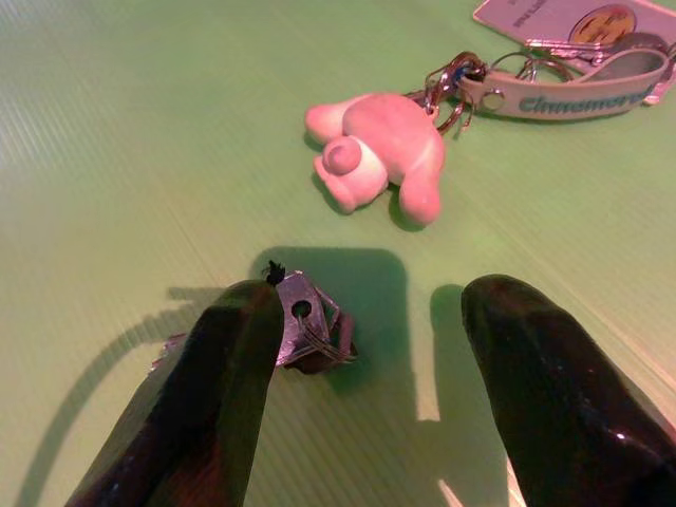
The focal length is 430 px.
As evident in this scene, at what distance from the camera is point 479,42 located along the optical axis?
16.8 centimetres

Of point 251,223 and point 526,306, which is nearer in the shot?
point 526,306

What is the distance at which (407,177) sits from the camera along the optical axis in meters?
0.119

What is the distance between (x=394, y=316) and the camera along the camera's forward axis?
0.122 metres

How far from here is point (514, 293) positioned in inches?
3.57

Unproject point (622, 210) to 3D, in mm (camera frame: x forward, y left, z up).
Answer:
(134, -88, 15)

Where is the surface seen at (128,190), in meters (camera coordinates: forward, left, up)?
(0.148, 0.075, 0.023)

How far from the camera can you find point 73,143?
0.159 meters

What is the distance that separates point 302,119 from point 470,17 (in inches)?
3.38

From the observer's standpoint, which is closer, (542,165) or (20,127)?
(542,165)

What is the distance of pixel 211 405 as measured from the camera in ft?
0.205

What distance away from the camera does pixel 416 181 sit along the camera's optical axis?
118 mm

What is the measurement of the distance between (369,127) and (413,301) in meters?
0.052

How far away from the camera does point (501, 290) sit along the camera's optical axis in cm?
9.4

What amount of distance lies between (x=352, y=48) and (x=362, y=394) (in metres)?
0.135

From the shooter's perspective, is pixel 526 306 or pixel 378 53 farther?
pixel 378 53

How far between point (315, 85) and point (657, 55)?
0.409 ft

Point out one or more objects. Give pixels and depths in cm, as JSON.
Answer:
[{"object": "small metal scrap", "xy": [310, 330], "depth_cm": 11.7}, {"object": "pale figurine", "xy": [379, 153], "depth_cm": 12.1}]
